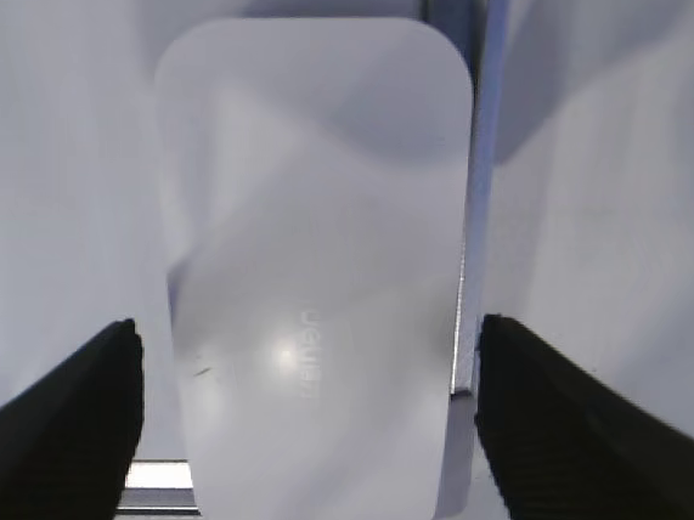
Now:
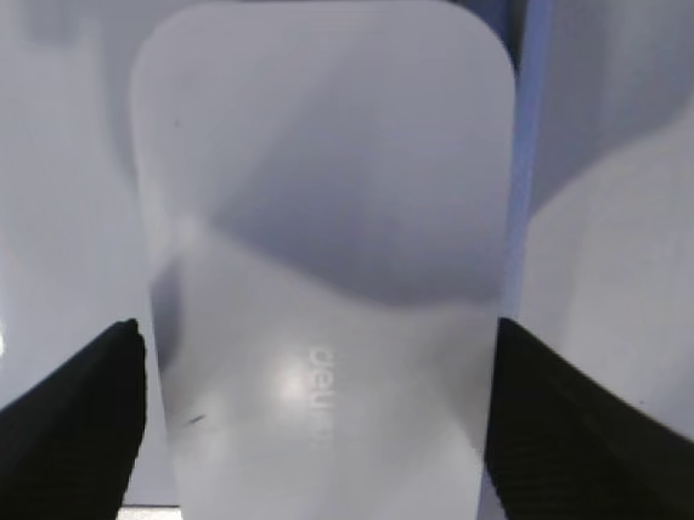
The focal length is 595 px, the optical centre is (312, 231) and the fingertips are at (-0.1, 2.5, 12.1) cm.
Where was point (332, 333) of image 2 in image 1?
[318, 300]
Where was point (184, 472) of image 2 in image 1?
[191, 421]
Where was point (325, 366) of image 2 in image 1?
[313, 325]
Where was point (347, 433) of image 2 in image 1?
[331, 387]
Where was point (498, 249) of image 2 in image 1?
[457, 237]
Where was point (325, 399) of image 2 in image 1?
[314, 353]
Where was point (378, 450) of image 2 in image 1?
[357, 404]
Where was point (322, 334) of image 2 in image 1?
[310, 301]
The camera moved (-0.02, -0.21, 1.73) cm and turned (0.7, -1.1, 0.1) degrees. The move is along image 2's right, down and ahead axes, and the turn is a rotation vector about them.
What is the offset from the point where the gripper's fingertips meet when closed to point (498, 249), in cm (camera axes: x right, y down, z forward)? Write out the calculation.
Same point in image 1: (457, 237)
Lens distortion: small
Corrected for the turn = (457, 237) rotated by (-0.7, 1.1, -0.1) degrees = (469, 244)
Disparity in x = 469 - 498 = -29 px
Pixels from centre = 469 - 312 = 157 px
Depth = (focal length × move right - pixels from centre × move ahead) / disparity = (595 × (-0.02) - 157 × 1.73) / (-29) = (-11.9 - 271.61) / (-29) = -283.51 / (-29) = 9.8 cm
Right of the camera = (x - centre x) × depth / focal length = (498 - 312) × 9.8 / 595 = 3.1 cm
Down from the camera = (y - centre y) × depth / focal length = (249 - 231) × 9.8 / 595 = 0.3 cm
Offset = (right, down, depth) - fingertips = (3.1, 0.3, 9.8) - (-0.1, 2.5, 12.1) = (3.2, -2.2, -2.3) cm
If I closed now, would that point be between the fingertips? no
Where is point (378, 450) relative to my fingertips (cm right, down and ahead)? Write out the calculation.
Same point in image 1: (357, 404)
Lens distortion: small
Corrected for the turn = (357, 404) rotated by (-0.7, 1.1, -0.1) degrees = (369, 412)
Disparity in y = 412 - 450 = -38 px
Pixels from centre = 412 - 231 = 181 px
Depth = (focal length × move down - pixels from centre × move ahead) / disparity = (595 × (-0.21) - 181 × 1.73) / (-38) = (-124.95 - 313.13) / (-38) = -438.08 / (-38) = 11.5 cm
Right of the camera = (x - centre x) × depth / focal length = (378 - 312) × 11.5 / 595 = 1.3 cm
Down from the camera = (y - centre y) × depth / focal length = (450 - 231) × 11.5 / 595 = 4.2 cm
Offset = (right, down, depth) - fingertips = (1.3, 4.2, 11.5) - (-0.1, 2.5, 12.1) = (1.4, 1.7, -0.6) cm
If I closed now, would that point be between the fingertips? maybe
